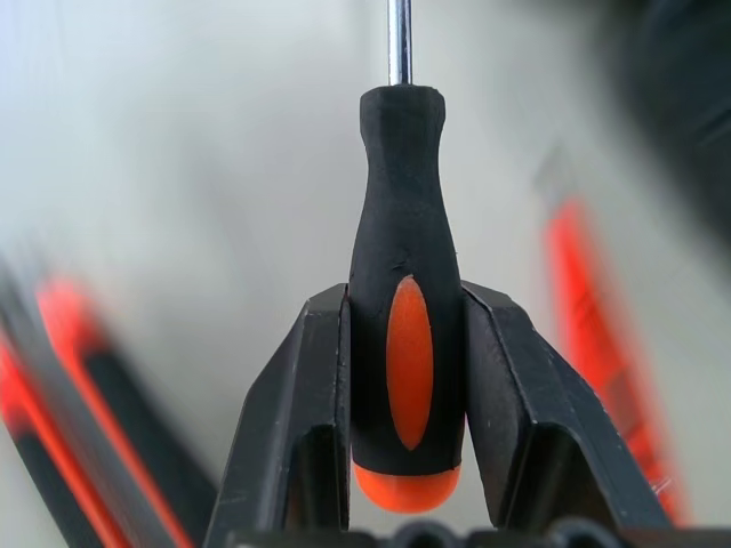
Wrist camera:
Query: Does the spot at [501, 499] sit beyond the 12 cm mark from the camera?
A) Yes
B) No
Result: B)
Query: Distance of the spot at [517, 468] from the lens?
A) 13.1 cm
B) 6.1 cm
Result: B)
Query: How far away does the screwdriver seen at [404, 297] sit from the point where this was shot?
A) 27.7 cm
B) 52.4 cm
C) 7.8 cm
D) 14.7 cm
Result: C)
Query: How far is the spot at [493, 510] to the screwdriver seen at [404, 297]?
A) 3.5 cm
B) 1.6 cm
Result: A)
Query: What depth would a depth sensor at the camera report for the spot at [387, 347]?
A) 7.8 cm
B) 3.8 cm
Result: A)
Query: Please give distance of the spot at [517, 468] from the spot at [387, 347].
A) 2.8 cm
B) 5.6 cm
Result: A)
